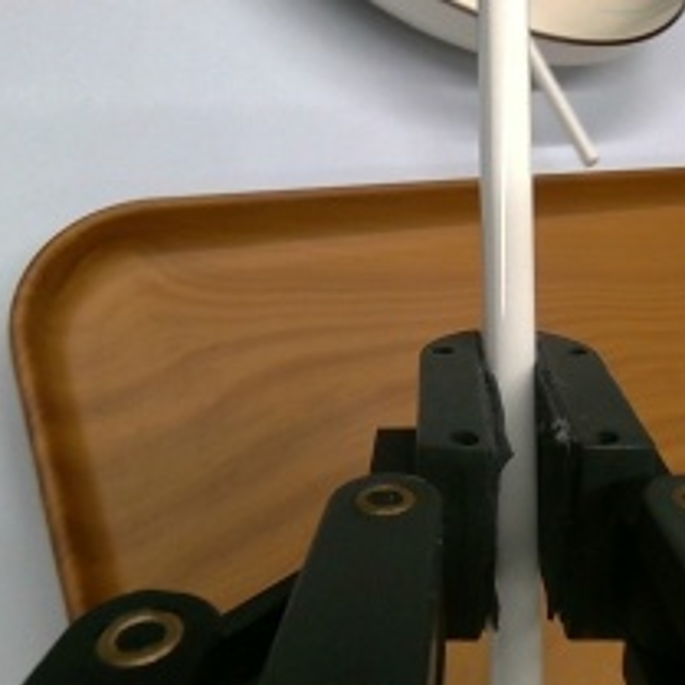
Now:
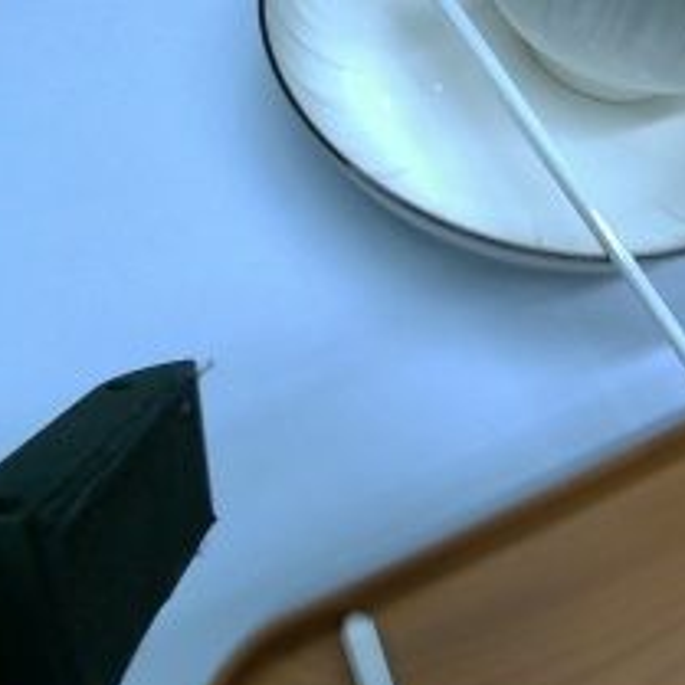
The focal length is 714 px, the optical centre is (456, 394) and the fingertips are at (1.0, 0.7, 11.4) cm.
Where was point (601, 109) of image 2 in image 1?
out of view
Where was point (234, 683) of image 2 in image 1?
[79, 246]
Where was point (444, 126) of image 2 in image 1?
out of view
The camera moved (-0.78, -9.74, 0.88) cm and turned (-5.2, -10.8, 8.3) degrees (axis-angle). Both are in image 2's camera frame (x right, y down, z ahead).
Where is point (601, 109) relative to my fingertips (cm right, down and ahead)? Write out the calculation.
In image 1: out of view, so can't triangulate
Depth by eye ≈ 24.1 cm
Right of the camera = (x − centre x) × depth / focal length = (601 − 456) × 24.1 / 714 = 4.9 cm
Down from the camera = (y − centre y) × depth / focal length = (109 − 394) × 24.1 / 714 = -9.6 cm
Offset = (right, down, depth) − fingertips = (4.9, -9.6, 24.1) − (1.0, 0.7, 11.4) = (3.9, -10.3, 12.7) cm
Between the fingers? no
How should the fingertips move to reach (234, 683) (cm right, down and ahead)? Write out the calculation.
In image 1: (79, 246)
Lens distortion: small
With the camera's turn undone = (79, 246) rotated by (5.2, 10.8, -8.3) degrees = (211, 235)
Parallax in y = 235 − 683 = -448 px
Pixels from centre = 235 − 394 = -159 px
Depth = (focal length × move down − pixels from centre × move ahead) / parallax = (714 × (-9.74) − (-159) × 0.88) / (-448) = (-6954.36 − (-139.92)) / (-448) = -6814.44 / (-448) = 15.2 cm
Right of the camera = (x − centre x) × depth / focal length = (234 − 456) × 15.2 / 714 = -4.7 cm
Down from the camera = (y − centre y) × depth / focal length = (683 − 394) × 15.2 / 714 = 6.2 cm
Offset = (right, down, depth) − fingertips = (-4.7, 6.2, 15.2) − (1.0, 0.7, 11.4) = (-5.7, 5.5, 3.8) cm
Between the fingers? no
